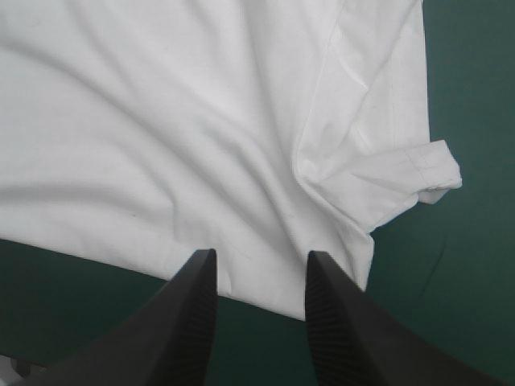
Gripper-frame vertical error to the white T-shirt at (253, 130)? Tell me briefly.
Estimate: 0.005m up.

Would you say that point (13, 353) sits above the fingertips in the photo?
No.

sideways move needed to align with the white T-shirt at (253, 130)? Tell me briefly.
0.004m to the left, roughly.

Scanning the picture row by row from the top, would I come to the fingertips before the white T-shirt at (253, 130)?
No.

